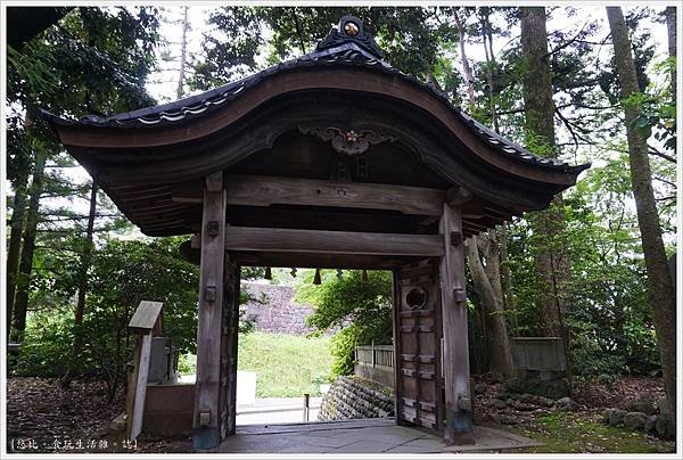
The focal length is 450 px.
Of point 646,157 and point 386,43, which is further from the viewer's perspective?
point 386,43

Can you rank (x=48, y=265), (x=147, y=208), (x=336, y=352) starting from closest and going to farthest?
1. (x=147, y=208)
2. (x=48, y=265)
3. (x=336, y=352)

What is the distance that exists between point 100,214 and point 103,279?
13.8 feet

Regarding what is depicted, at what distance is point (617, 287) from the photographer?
28.7 ft

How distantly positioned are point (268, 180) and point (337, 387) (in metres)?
10.9

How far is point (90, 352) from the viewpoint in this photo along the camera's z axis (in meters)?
8.09

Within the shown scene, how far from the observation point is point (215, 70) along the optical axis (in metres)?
12.6

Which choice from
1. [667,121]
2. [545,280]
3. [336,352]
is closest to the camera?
[667,121]

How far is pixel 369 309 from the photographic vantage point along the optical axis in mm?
12781

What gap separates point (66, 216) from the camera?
11391 millimetres

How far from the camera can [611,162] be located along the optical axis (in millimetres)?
11891

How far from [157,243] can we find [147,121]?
5.02m

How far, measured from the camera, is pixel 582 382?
7934 mm

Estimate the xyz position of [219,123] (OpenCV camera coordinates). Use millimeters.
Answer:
(-1097, -954, 4031)

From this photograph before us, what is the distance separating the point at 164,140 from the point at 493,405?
680cm

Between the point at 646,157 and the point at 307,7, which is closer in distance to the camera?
the point at 646,157

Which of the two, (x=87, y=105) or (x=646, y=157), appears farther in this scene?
(x=87, y=105)

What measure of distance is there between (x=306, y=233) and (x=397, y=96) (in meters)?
1.62

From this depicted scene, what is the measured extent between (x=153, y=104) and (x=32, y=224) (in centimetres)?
422

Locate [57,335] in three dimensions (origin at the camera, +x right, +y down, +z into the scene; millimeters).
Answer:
(-5382, 1995, 8523)

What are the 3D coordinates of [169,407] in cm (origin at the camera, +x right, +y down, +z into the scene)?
(-193, 198, 503)

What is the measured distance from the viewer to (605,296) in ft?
28.8

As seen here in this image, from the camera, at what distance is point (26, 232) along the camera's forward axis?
34.1ft
